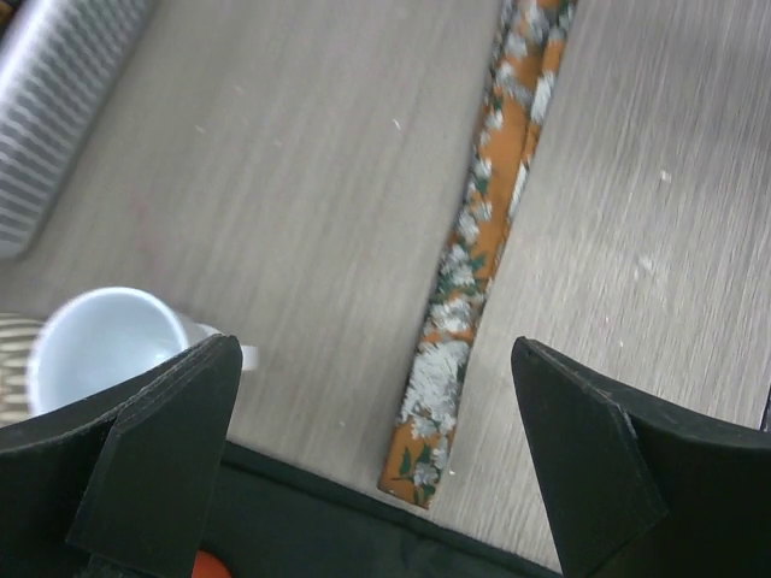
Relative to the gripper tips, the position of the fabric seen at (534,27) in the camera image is higher.
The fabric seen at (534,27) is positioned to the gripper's right.
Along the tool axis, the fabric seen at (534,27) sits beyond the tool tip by 11.5 inches.
